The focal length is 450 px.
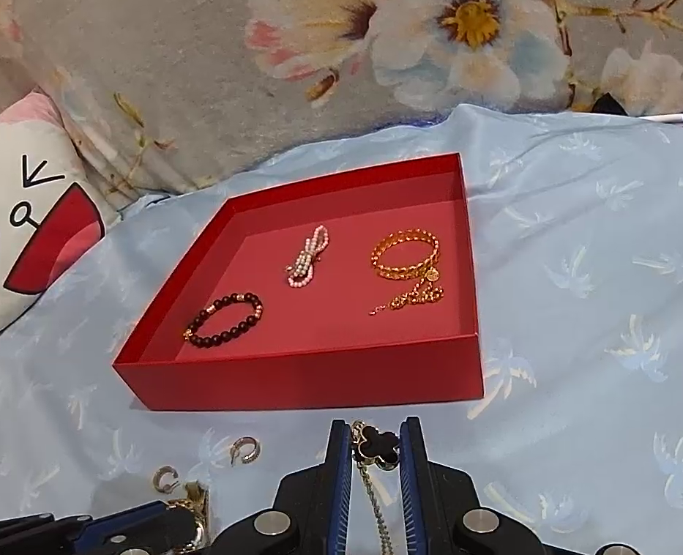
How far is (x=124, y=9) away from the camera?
18.60 inches

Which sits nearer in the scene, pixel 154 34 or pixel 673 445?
pixel 673 445

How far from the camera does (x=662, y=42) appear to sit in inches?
14.43

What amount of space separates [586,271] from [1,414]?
0.561m

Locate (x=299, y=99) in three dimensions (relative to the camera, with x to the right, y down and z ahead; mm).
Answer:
(-57, -231, 554)

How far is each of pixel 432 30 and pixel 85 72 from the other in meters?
0.491

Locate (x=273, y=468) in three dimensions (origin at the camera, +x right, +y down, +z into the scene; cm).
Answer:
(-4.0, 10.7, 23.9)

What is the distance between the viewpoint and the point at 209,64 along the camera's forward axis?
52.8cm

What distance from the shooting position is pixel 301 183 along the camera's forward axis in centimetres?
44.3

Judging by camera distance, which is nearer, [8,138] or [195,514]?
[195,514]

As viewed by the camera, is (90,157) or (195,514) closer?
(195,514)

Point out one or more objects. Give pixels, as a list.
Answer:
- necklace (374,445)

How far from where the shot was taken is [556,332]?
260mm

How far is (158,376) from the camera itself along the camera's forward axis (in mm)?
276

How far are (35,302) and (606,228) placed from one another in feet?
2.355

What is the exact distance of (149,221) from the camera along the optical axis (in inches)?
23.28

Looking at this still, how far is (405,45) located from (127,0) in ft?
1.190

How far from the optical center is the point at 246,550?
0.227ft
